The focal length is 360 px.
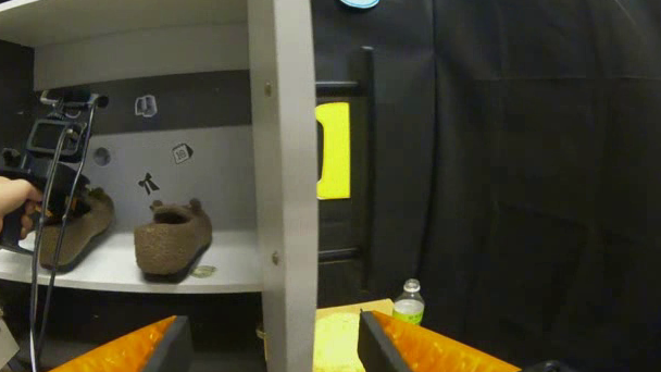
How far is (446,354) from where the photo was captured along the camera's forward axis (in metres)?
0.10

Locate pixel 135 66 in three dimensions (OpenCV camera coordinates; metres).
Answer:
(-0.383, -0.272, 0.580)

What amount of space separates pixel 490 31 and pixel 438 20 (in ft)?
0.89

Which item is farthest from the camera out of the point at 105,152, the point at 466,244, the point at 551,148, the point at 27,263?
the point at 466,244

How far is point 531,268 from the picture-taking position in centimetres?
81.7

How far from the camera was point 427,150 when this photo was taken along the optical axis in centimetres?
117.8

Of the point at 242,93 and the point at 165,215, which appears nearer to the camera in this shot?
the point at 165,215

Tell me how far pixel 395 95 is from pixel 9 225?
1.09 meters

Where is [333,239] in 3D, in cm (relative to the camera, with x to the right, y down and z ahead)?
(1.2, 19.9, 113.1)

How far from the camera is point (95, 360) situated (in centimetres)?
8.7

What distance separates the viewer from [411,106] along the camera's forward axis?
113.0 centimetres

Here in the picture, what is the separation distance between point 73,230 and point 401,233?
103.1 cm

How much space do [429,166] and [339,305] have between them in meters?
0.63

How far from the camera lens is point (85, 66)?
0.55 m

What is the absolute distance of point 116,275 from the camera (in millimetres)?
405

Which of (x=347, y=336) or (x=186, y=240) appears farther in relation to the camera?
(x=347, y=336)

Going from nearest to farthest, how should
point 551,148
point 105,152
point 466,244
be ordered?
point 105,152 < point 551,148 < point 466,244

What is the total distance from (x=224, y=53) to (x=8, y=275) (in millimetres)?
608

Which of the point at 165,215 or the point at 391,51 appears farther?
the point at 391,51

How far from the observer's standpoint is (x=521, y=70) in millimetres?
805

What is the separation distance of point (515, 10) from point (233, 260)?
3.264 feet

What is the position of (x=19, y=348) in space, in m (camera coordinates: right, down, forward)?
(-0.527, 0.353, 0.365)

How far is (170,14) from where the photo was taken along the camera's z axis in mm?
496
